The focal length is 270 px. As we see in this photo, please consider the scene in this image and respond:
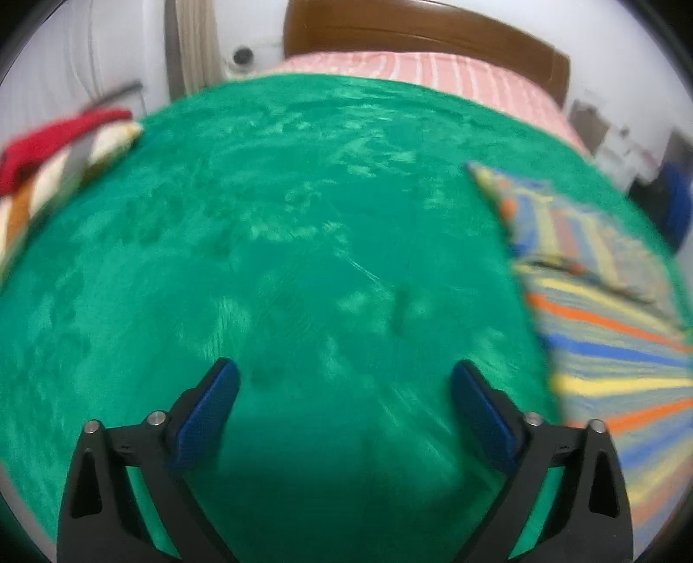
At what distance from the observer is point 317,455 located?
0.085 meters

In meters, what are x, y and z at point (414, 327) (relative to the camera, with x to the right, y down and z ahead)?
(0.034, 0.019, 0.123)

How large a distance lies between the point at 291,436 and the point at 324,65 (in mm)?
1531

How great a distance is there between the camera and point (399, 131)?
0.996 feet

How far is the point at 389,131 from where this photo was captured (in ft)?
0.985

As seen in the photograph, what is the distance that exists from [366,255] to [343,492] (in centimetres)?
12.0

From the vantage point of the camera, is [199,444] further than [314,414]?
No

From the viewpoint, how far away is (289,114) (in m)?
0.326

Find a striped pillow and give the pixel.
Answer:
(52,165)

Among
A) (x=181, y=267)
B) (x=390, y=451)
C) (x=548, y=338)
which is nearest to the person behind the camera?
(x=390, y=451)

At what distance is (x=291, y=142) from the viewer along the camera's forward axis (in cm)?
25.5

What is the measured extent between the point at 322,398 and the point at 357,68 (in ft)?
4.661

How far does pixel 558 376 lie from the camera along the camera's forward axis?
98 mm

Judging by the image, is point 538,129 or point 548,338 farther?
point 538,129

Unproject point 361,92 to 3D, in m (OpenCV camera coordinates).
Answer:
(0.039, -0.431, 0.478)

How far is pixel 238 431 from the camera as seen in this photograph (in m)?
0.088

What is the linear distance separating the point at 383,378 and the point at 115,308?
0.154 meters

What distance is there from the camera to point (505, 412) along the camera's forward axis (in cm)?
6.7
